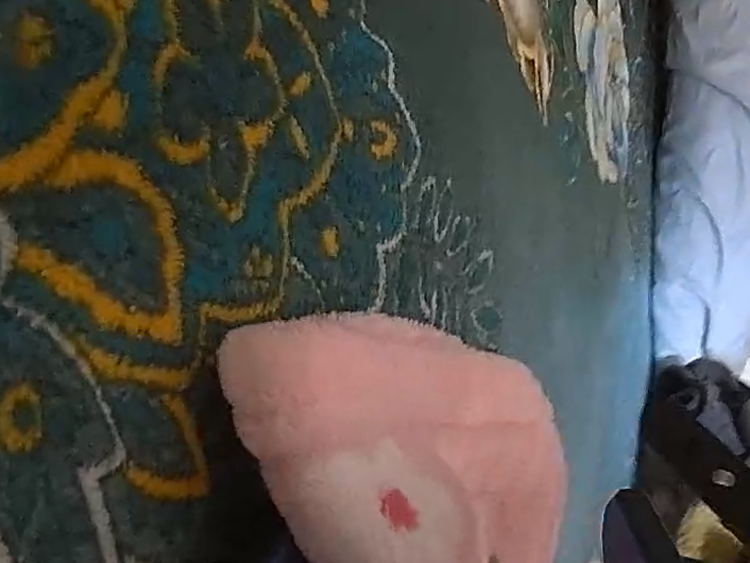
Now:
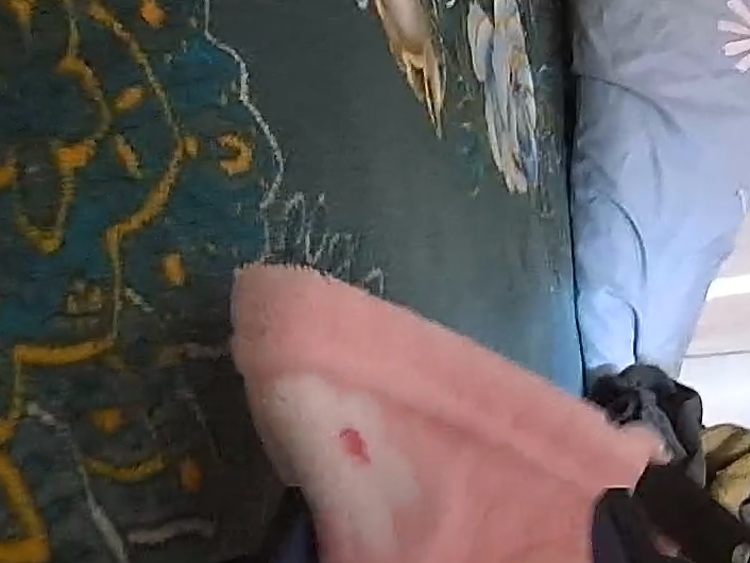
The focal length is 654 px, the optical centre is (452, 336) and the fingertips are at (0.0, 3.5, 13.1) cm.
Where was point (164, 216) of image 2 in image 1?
[324, 193]
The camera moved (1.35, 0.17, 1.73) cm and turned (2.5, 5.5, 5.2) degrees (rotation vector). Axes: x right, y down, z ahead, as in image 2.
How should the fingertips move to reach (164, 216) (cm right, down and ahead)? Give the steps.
Match in image 1: (324, 193)
Lens distortion: too large to triangulate
Depth by eye ≈ 11.9 cm
Right of the camera ≈ -5.7 cm
Down from the camera ≈ -2.4 cm
Offset = (right, down, depth) - fingertips = (-5.7, -2.4, 11.9) - (0.0, 3.5, 13.1) = (-5.7, -5.9, -1.2) cm
Would the fingertips close on that exact spot? no
